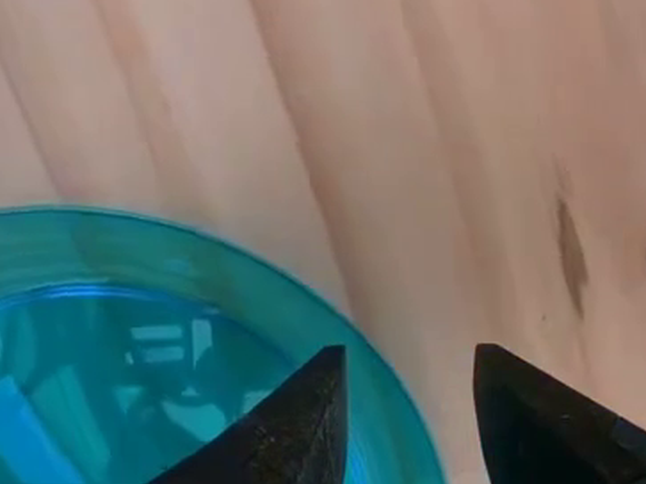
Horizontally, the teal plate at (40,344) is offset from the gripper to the left.
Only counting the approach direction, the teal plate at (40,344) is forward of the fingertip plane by 1.8 cm.
